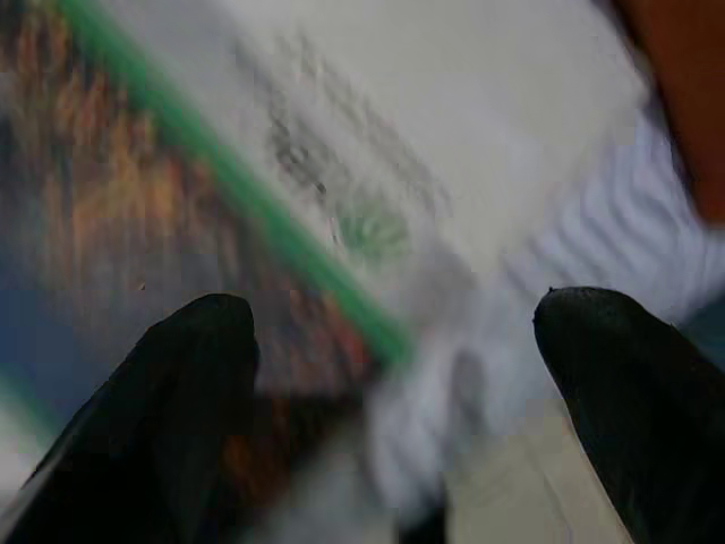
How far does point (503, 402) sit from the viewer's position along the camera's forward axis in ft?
0.492

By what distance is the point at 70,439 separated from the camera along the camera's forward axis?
58mm

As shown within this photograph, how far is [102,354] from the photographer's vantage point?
10.3cm

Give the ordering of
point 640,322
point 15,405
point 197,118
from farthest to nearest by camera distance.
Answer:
1. point 197,118
2. point 15,405
3. point 640,322

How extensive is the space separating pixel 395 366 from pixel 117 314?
0.073 metres

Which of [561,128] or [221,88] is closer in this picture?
[221,88]

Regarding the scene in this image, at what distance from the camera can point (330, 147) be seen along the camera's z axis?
13.2cm

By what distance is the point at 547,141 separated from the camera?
0.163m

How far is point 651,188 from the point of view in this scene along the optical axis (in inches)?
7.24

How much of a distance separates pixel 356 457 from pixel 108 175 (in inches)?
3.80

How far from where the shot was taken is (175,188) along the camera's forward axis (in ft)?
0.376

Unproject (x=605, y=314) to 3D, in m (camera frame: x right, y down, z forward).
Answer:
(0.041, 0.007, 0.079)

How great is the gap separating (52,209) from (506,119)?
0.450ft

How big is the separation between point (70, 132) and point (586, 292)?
0.122m

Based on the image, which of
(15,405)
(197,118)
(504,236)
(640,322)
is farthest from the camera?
(504,236)

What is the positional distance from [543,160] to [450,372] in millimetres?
82

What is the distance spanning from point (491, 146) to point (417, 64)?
0.036m

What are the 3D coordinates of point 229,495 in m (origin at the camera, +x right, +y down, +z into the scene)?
(-0.035, 0.056, 0.113)

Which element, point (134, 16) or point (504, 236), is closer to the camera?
point (134, 16)

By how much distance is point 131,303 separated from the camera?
0.107 metres

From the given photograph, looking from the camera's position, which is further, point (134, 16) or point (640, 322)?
point (134, 16)

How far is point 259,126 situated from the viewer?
0.126m

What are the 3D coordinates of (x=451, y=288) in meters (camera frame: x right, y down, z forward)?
(0.025, 0.005, 0.142)
